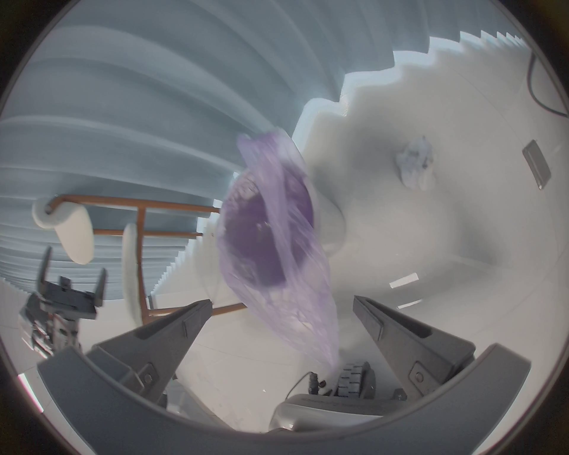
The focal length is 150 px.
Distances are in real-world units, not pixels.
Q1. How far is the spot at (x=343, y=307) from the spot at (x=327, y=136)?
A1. about 51.6 centimetres

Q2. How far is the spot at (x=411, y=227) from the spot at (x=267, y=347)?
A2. about 61.0 centimetres

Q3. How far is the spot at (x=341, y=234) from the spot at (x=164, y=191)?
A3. about 61.2 centimetres

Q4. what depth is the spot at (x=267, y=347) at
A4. about 48.7 centimetres

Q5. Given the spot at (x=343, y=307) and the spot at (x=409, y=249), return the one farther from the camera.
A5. the spot at (x=343, y=307)

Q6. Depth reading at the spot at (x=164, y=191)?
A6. about 46.2 centimetres

